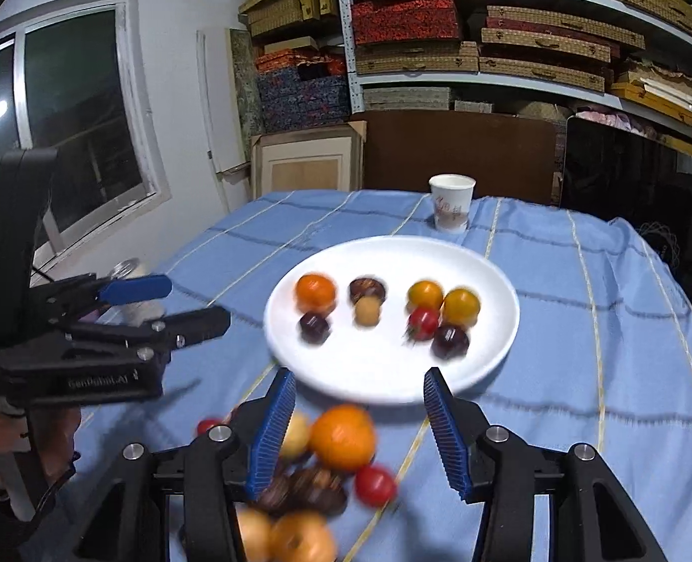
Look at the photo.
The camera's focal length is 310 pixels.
**How far away does the orange at <342, 437> sit from the point where this was shot (millimetres)? Roughly is fine. Answer in a sentence.**
The distance between the lens and the orange at <342, 437> is 183mm.

**The surface at <389, 255> — depth (millimetres)? Roughly is fine. Answer in a sentence.**
In camera coordinates, the surface at <389, 255> has a depth of 404mm.

**which one closer to camera, the surface at <418, 452> or the surface at <446, 533>? Answer in a sentence.**
Between the surface at <418, 452> and the surface at <446, 533>, the one closer to the camera is the surface at <446, 533>.

